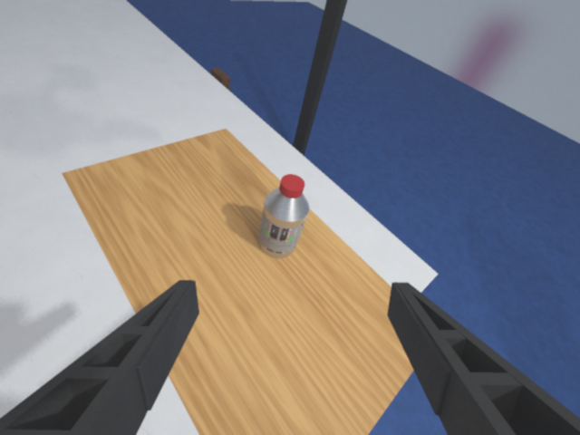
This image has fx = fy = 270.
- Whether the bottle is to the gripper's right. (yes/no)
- no
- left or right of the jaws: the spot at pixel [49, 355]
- left
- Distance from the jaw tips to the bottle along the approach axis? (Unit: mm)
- 232 mm
